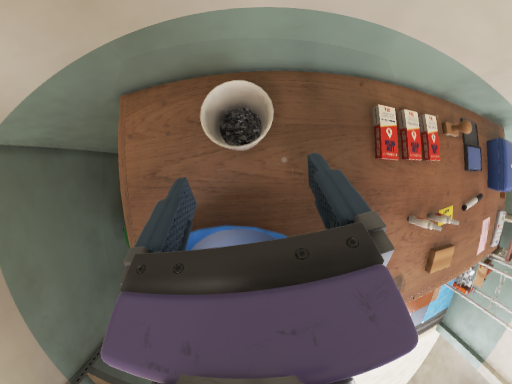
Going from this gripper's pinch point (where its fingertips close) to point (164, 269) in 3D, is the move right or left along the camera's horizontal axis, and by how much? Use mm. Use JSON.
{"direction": "left", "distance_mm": 28}

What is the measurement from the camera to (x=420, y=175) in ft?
1.012

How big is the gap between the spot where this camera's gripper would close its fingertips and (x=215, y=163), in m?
0.164

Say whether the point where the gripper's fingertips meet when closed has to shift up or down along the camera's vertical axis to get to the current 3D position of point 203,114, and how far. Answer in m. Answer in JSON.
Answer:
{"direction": "up", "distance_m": 0.083}

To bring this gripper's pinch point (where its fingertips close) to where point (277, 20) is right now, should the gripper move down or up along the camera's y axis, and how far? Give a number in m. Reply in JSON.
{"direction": "up", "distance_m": 0.183}

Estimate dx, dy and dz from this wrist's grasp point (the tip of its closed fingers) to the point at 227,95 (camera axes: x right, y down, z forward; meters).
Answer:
(-0.032, -0.119, 0.085)

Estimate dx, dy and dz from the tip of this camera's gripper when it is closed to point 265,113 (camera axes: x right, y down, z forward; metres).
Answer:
(0.019, -0.095, 0.093)

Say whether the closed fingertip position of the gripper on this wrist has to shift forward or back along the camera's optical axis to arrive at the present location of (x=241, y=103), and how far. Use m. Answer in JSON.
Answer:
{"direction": "forward", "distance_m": 0.119}

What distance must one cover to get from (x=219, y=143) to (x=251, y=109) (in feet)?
0.353

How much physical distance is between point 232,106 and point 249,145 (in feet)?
0.339

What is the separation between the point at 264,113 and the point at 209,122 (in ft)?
0.246

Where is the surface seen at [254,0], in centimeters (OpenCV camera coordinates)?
(-0.1, -18.7, 12.7)

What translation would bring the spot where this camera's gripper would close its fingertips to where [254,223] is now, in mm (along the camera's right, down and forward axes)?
(4, 60, 160)

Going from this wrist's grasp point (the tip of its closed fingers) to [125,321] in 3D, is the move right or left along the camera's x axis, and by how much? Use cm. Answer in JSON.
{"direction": "left", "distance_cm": 3.6}

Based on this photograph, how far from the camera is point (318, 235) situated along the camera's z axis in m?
0.065

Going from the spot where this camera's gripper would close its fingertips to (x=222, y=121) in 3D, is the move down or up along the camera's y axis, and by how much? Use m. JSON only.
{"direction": "up", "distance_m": 0.098}

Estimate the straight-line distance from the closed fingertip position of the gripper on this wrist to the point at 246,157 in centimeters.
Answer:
15.6

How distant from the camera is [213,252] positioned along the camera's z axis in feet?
0.220

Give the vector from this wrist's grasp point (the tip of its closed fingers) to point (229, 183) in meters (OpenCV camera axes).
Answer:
(-0.036, -0.004, 0.153)

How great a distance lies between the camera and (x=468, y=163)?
29.1 cm
